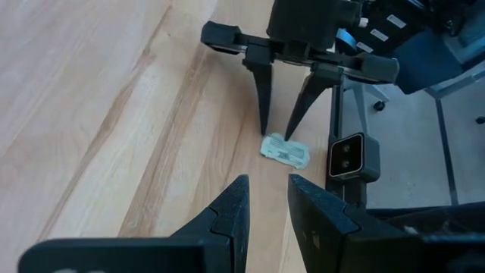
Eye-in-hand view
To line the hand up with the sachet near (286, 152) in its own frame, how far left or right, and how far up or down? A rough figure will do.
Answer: right 3cm / down 5cm
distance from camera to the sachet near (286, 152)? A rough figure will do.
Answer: 27cm
